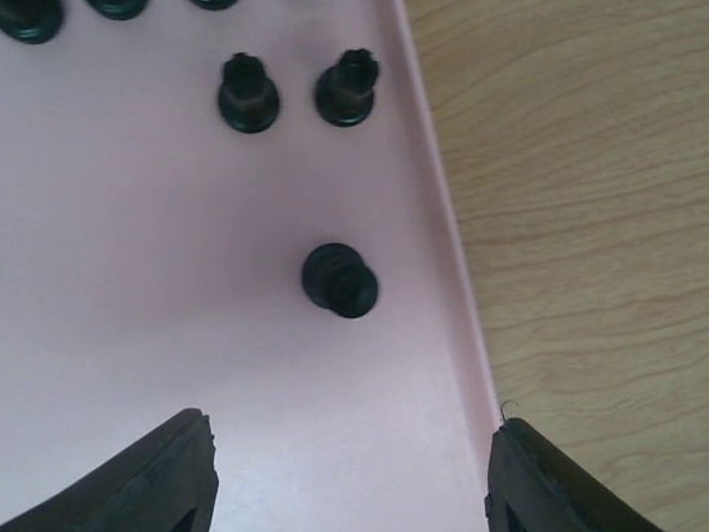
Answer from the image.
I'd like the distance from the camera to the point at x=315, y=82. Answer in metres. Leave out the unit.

0.144

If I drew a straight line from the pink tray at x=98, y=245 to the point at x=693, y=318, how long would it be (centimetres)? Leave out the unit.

19.5

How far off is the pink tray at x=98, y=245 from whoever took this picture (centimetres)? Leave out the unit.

13.9

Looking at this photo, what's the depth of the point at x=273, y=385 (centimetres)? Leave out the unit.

14.9

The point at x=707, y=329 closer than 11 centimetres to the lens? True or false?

false

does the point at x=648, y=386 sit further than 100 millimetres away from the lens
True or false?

true

